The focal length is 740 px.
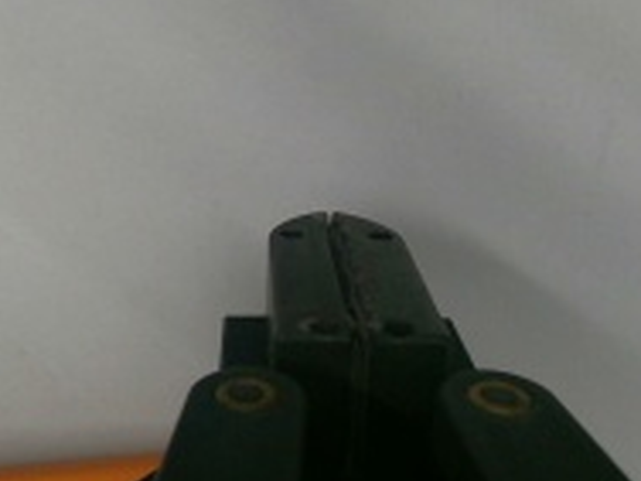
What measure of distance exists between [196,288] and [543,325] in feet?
0.192

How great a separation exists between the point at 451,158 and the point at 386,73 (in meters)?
0.019

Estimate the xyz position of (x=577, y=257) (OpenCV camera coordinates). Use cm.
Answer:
(4.3, 0.3, 13.1)

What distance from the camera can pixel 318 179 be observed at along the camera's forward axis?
0.127 metres

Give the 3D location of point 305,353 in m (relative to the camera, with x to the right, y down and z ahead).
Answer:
(-0.002, 0.011, 0.073)

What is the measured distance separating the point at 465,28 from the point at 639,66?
32 mm

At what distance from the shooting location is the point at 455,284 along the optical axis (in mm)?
128

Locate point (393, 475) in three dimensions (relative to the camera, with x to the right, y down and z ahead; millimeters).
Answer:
(7, 24, 77)

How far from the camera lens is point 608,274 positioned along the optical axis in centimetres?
13.1

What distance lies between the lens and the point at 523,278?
12.9 cm

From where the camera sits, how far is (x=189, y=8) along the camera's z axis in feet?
0.419

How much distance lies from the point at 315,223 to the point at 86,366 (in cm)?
4.6

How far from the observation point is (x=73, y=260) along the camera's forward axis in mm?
120

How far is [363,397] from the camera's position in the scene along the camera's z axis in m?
0.075

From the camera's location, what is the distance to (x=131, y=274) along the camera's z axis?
0.397ft

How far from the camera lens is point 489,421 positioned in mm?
68

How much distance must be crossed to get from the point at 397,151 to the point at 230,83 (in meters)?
0.031

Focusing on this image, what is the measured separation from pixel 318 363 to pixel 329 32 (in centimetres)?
7.5
